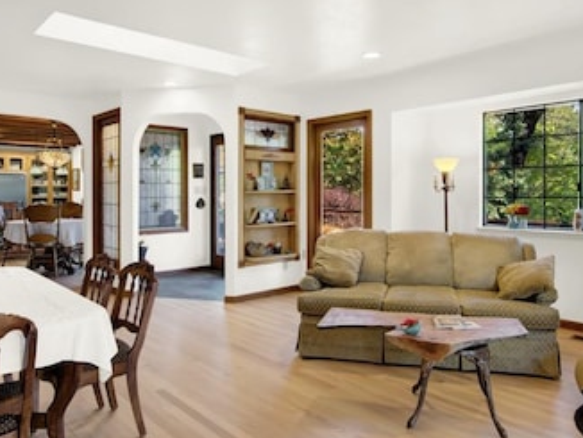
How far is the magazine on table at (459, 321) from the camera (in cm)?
294.1
